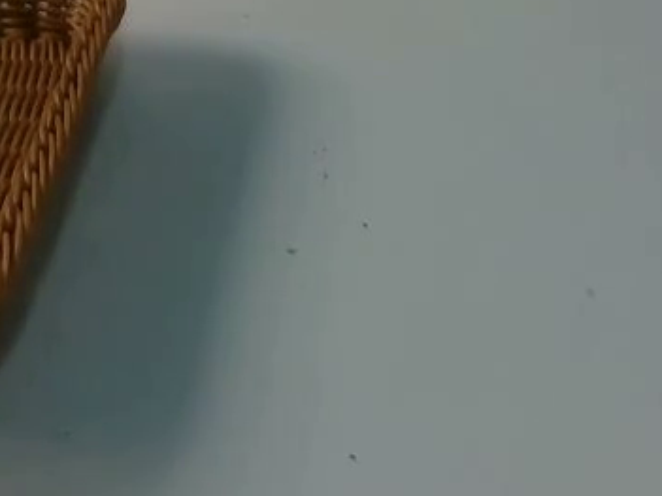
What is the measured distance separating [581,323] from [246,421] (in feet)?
0.502

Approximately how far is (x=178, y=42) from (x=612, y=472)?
0.349 metres

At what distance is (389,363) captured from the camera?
48.7cm

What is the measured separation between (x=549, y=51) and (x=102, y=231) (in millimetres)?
269

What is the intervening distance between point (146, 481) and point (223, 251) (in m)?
0.131

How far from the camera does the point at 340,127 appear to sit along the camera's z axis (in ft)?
1.974

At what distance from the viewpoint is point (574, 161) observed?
582mm

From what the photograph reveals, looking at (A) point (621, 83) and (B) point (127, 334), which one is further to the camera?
(A) point (621, 83)

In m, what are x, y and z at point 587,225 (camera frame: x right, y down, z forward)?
(0.119, -0.010, 0.549)

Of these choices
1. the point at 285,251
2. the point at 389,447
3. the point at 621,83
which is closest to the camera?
the point at 389,447

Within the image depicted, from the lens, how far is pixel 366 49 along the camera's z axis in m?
0.650

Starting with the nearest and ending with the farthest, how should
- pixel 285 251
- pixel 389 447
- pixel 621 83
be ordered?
pixel 389 447 < pixel 285 251 < pixel 621 83

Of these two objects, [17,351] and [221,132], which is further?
[221,132]

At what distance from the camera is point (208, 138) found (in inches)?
23.38

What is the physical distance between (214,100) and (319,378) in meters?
0.199

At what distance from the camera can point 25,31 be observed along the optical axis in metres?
0.634

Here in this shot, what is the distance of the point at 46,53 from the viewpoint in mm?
625

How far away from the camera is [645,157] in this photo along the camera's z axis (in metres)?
0.585

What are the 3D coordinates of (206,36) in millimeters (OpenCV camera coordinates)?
(-71, -120, 660)

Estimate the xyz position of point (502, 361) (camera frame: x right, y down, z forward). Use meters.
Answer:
(0.072, 0.048, 0.489)

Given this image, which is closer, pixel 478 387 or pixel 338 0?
pixel 478 387

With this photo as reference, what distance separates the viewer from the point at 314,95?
620 millimetres

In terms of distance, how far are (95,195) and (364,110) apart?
0.149m
